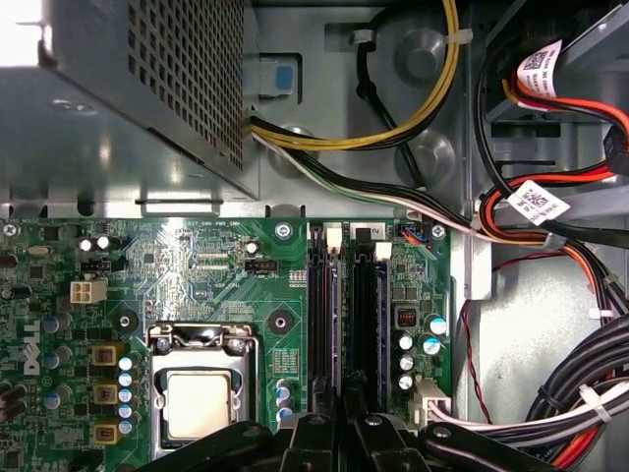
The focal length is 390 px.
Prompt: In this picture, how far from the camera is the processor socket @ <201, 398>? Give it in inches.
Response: 7.0

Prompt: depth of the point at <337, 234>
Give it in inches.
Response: 6.6

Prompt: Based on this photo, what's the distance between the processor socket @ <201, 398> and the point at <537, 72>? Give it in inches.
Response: 7.3

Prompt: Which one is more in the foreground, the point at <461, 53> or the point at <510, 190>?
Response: point at <510, 190>

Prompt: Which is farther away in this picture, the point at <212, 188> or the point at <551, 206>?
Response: point at <212, 188>

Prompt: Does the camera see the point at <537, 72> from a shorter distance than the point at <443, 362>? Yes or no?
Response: yes

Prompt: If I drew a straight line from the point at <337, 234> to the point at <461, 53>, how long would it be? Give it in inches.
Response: 4.4

